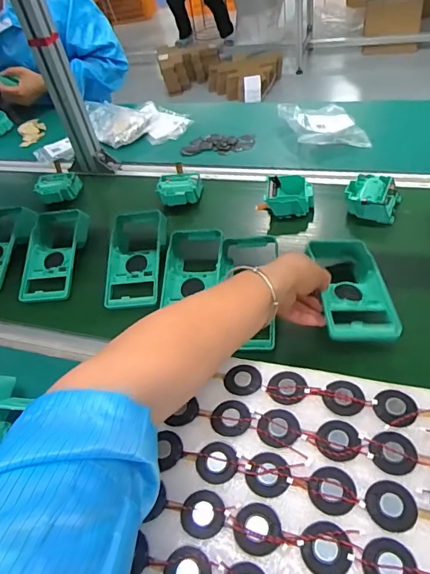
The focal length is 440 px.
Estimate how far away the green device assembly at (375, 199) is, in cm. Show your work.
Edges: (345, 199), (401, 199)
Physical size ≈ 9.1 cm
Size in pixels = 401 − 345 = 56 px
Depth = focal length × physical size ÷ size in pixels = 440 × 9.1 ÷ 56 = 71.5 cm
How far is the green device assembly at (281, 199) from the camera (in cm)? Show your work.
Edges: (256, 207), (314, 206)
Physical size ≈ 9.9 cm
Size in pixels = √((314 − 256)² + (207 − 206)²) = 58 px
Depth = focal length × physical size ÷ size in pixels = 440 × 9.9 ÷ 58 = 75.1 cm
